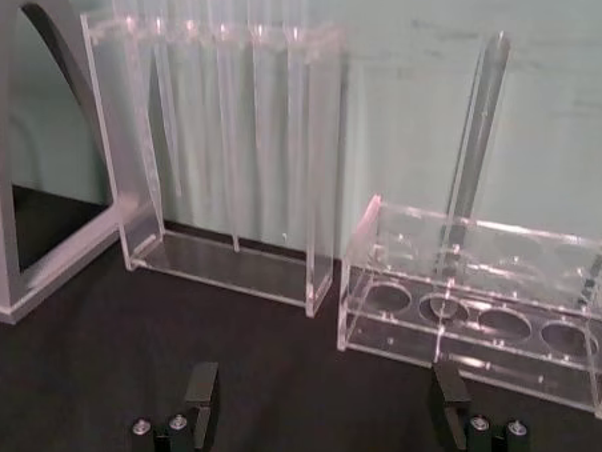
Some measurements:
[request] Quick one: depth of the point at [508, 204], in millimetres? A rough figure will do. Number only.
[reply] 343
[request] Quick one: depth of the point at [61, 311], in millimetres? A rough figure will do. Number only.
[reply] 359
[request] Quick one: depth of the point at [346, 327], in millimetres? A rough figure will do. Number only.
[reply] 341
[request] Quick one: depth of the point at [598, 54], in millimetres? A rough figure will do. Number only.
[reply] 283
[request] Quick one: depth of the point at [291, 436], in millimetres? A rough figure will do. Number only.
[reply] 278
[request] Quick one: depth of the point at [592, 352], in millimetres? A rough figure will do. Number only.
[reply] 309
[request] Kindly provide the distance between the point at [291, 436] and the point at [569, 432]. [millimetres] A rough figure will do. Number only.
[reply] 148
